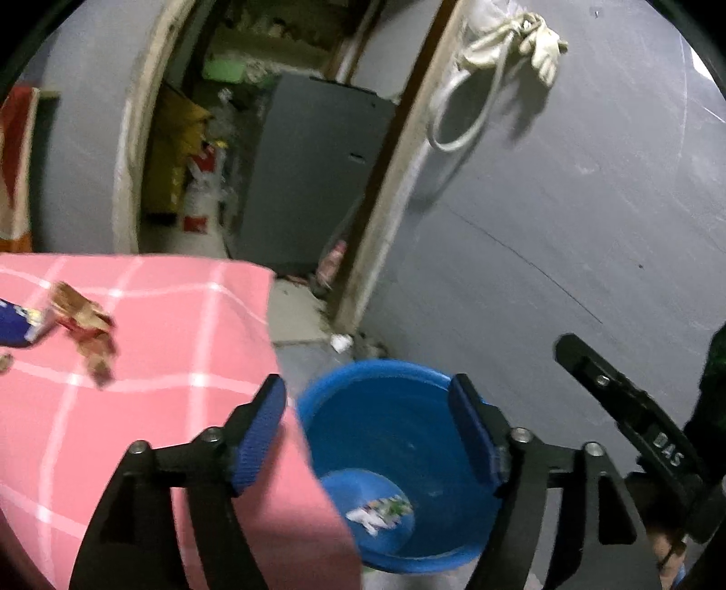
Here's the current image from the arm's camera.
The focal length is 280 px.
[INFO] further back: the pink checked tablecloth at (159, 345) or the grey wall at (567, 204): grey wall
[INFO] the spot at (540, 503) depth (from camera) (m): 0.04
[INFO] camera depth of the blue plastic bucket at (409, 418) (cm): 40
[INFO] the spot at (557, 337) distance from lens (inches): 19
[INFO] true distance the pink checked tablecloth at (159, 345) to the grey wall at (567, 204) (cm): 70
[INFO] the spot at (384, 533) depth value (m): 0.36
